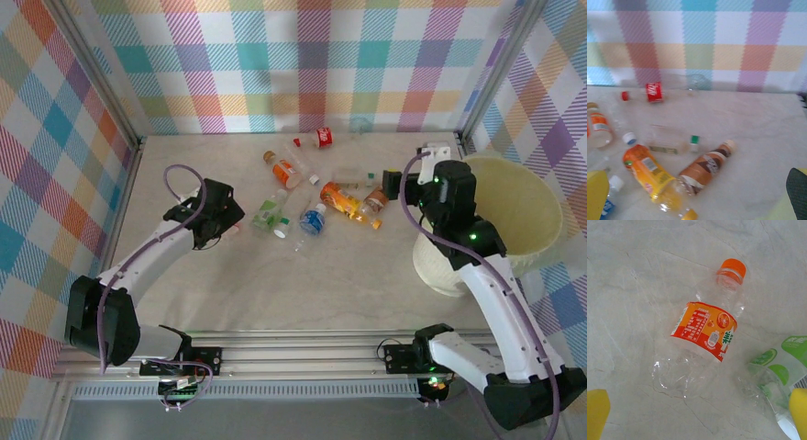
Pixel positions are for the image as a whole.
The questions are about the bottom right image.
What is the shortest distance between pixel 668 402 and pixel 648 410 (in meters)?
0.023

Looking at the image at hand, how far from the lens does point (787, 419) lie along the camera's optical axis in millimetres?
205

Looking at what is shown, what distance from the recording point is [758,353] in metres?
0.239

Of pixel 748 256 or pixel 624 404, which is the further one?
pixel 748 256

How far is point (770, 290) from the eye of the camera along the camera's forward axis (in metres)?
0.250

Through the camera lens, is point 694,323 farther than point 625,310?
No

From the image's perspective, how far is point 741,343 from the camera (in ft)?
0.764

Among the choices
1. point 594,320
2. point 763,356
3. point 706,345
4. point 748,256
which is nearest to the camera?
point 706,345

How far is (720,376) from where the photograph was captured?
22.2 centimetres

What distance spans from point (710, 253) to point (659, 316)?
10.5 cm

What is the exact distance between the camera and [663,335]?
206 millimetres

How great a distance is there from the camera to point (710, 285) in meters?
0.226

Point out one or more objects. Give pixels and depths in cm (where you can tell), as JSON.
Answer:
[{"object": "clear orange-labelled bottle", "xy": [706, 336]}, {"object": "green-labelled bottle", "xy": [803, 358], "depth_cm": 19.0}]

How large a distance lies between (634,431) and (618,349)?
0.293 feet

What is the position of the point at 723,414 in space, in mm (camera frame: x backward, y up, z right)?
(-220, -104, 33)

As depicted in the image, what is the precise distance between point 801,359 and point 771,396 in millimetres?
52

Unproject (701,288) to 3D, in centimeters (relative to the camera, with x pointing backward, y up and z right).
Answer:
(-22.3, 5.2, 0.6)

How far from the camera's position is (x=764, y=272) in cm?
25.0
